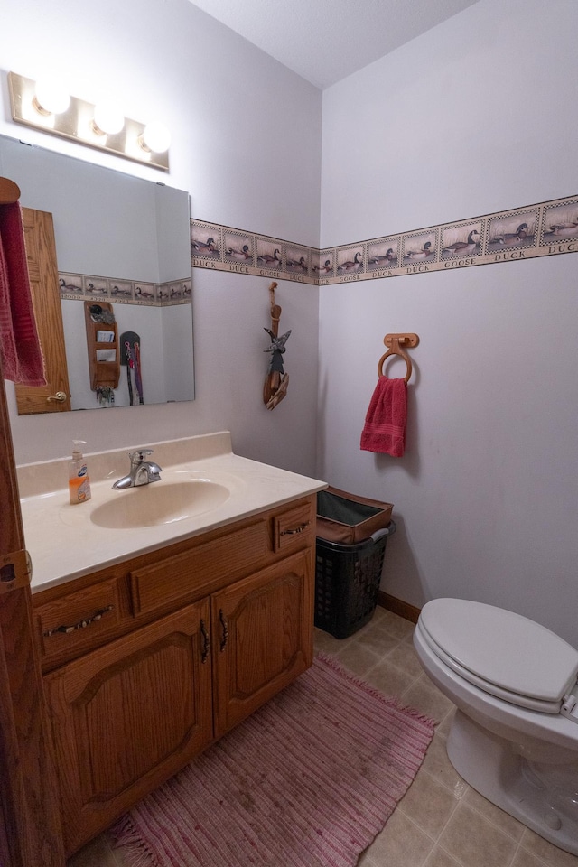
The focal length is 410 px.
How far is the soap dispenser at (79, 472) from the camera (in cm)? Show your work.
Edge pixels: (76, 440), (80, 503)
Actual span ≈ 18.6 cm
Span in the image = √((80 − 76)² + (503 − 440)²) = 63 px
Distance from the camera = focal length × actual span ÷ span in the image = 410 × 18.6 ÷ 63 = 121.0 cm
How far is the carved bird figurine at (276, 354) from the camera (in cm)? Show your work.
Edge pixels: (284, 333), (283, 374)
Actual span ≈ 18.6 cm
Span in the image = √((284 − 283)² + (374 − 333)²) = 41 px
Distance from the camera = focal length × actual span ÷ span in the image = 410 × 18.6 ÷ 41 = 186.0 cm
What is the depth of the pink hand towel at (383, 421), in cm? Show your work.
Edge pixels: (391, 378), (381, 454)
Actual span ≈ 34.4 cm
Span in the image = √((391 − 381)² + (454 − 378)²) = 77 px
Distance from the camera = focal length × actual span ÷ span in the image = 410 × 34.4 ÷ 77 = 183.2 cm
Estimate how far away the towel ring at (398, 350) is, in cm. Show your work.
Edge pixels: (416, 334), (405, 382)
Actual span ≈ 21.4 cm
Span in the image = √((416 − 405)² + (382 − 334)²) = 49 px
Distance from the camera = focal length × actual span ÷ span in the image = 410 × 21.4 ÷ 49 = 179.1 cm
